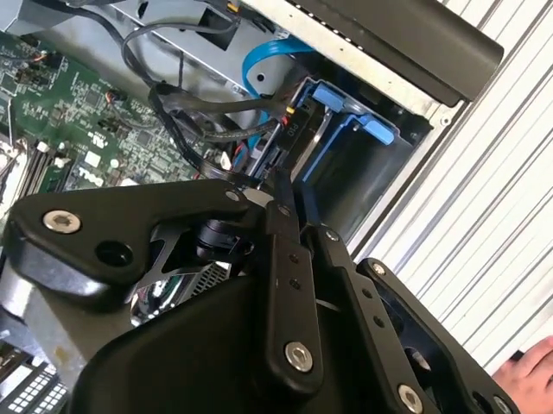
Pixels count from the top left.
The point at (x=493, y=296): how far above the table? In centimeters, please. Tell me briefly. It's 0.0 cm up.
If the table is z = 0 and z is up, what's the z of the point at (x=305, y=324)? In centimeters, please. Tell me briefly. It's 27.4 cm up.
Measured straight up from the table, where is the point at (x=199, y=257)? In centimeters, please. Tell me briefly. Its height is 24.1 cm.
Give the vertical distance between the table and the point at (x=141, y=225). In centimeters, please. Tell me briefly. It's 26.2 cm up.
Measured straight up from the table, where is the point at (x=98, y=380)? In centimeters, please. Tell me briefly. It's 29.7 cm up.
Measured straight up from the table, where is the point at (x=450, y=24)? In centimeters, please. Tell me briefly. It's 15.8 cm up.
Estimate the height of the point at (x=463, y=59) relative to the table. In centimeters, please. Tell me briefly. It's 16.2 cm up.
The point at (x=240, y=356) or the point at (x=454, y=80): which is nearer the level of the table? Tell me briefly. It's the point at (x=454, y=80).
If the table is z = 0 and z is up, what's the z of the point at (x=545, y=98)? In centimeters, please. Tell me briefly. It's 0.0 cm up.
